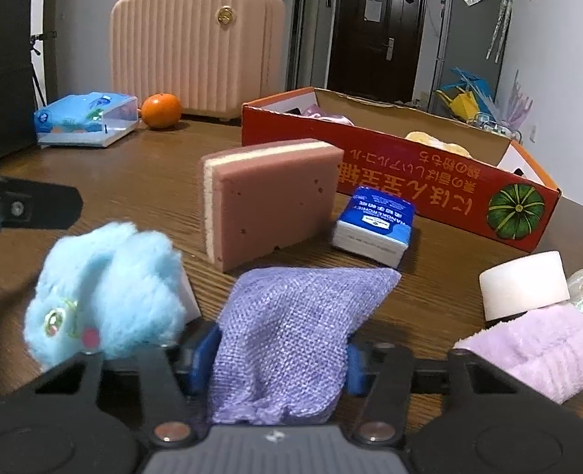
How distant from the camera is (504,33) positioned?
2058 millimetres

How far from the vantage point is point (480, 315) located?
0.208m

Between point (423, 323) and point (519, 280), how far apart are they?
0.214 feet

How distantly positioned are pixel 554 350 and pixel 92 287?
0.212m

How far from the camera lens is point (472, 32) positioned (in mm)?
2188

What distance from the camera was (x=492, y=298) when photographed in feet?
0.597

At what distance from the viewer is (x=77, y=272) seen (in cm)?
13.2

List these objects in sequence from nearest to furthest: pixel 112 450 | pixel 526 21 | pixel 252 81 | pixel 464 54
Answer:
pixel 112 450 < pixel 252 81 < pixel 526 21 < pixel 464 54

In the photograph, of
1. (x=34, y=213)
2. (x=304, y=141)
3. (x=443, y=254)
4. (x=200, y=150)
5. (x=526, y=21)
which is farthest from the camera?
(x=526, y=21)

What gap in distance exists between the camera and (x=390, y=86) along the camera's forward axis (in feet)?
13.940

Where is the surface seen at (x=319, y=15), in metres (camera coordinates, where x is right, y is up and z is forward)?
(0.354, 2.623, 3.517)

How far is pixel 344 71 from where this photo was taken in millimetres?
4358

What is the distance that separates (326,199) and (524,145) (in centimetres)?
186.8

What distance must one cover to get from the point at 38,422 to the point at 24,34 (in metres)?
0.556

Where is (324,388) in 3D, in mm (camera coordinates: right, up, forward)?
(11, -50, 108)

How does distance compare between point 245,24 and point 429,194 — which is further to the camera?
point 245,24

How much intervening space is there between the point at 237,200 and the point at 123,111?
0.357 metres

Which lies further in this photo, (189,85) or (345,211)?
(189,85)

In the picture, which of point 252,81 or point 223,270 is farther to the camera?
point 252,81

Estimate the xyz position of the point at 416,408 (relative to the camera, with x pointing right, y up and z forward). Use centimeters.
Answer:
(6.1, -8.2, 14.5)

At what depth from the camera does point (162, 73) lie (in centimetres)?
51.4

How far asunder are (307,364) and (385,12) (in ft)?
15.939

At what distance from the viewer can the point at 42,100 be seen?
200.4 centimetres
